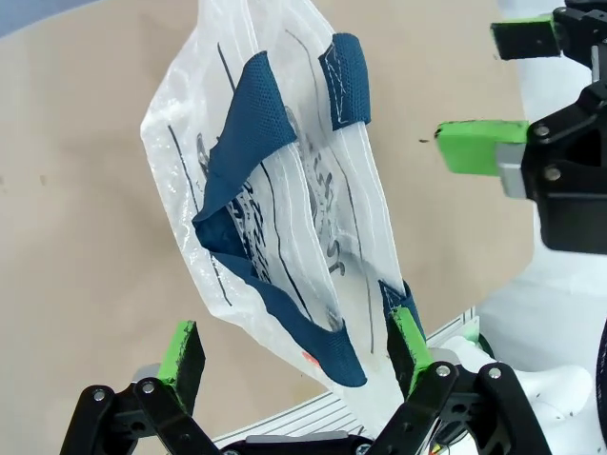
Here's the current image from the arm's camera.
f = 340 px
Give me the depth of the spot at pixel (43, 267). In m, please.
It's about 0.316m away.
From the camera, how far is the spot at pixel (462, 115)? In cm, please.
About 53.0cm from the camera.
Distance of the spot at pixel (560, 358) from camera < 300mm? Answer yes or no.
no
